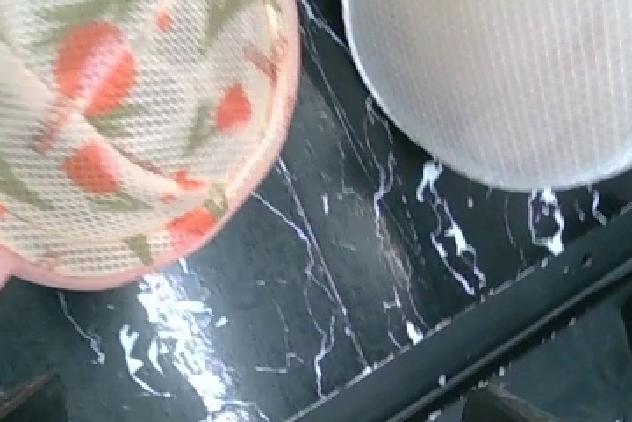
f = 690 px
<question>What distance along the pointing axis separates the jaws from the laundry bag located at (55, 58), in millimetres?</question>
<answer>133 millimetres</answer>
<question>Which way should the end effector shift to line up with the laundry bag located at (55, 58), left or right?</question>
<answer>Left</answer>
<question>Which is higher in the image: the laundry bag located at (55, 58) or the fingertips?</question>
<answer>The laundry bag located at (55, 58)</answer>
